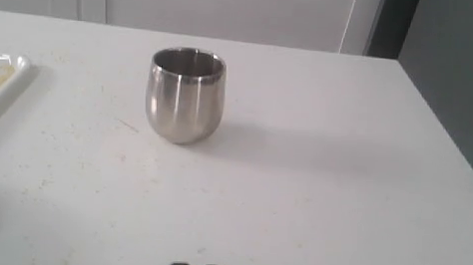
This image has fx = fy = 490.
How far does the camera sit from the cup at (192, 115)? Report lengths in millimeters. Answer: 445 mm.
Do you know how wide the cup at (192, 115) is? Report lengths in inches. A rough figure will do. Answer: 3 in.
